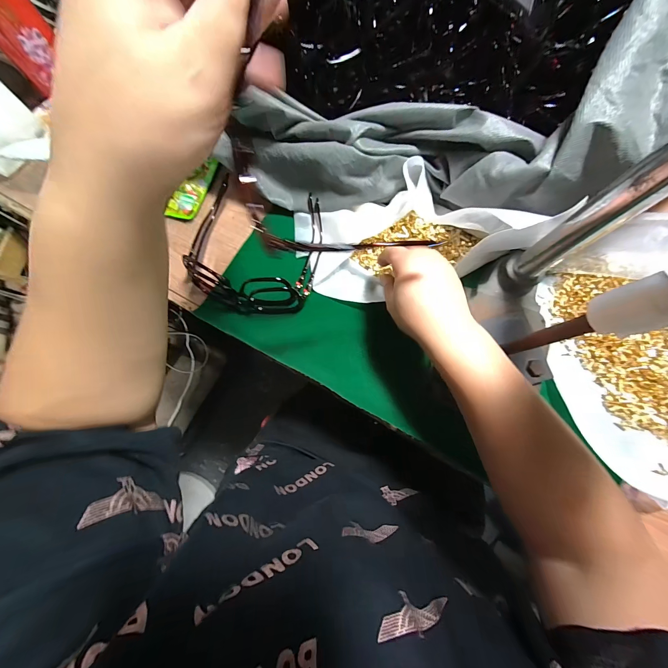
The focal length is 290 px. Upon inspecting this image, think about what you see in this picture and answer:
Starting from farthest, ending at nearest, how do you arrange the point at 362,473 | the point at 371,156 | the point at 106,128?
the point at 362,473
the point at 371,156
the point at 106,128

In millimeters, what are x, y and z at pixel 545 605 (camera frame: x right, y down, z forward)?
(153, 196, 208)

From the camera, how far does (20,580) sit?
125 millimetres

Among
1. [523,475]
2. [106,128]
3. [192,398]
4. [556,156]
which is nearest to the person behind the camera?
[106,128]

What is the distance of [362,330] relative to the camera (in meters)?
0.35

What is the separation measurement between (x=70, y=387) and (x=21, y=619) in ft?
0.34

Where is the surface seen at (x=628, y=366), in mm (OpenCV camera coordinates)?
(337, 37, 330)

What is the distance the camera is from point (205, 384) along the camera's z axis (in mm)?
941

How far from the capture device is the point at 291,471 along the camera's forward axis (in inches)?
14.30

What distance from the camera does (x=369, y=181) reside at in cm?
33.0

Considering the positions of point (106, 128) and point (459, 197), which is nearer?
point (106, 128)

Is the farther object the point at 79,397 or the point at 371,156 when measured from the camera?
the point at 371,156

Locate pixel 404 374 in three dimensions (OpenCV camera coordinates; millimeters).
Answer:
(84, 48, 341)

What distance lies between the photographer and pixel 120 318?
0.562 ft

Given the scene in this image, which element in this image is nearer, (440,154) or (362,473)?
(440,154)

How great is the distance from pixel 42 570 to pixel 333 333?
27.8 centimetres

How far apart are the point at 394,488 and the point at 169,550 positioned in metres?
0.25

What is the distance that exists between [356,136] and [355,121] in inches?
0.57

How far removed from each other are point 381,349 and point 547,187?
8.78 inches

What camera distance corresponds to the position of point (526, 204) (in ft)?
0.95

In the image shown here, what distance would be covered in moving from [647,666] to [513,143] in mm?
388

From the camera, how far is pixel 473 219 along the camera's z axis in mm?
307

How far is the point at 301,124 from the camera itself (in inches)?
12.53
